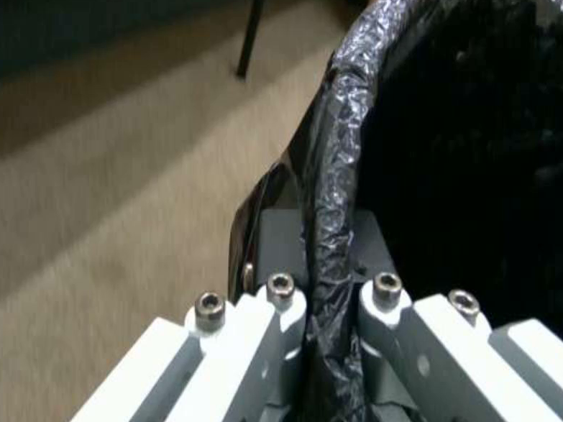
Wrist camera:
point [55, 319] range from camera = 392 mm
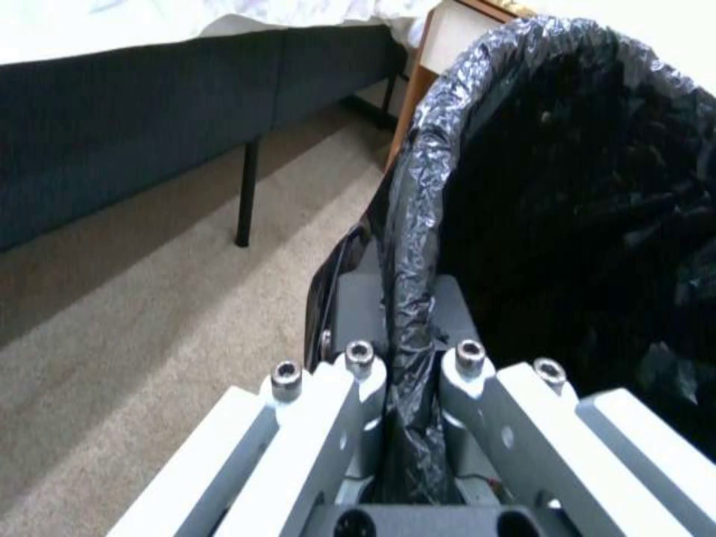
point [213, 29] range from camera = 390 mm
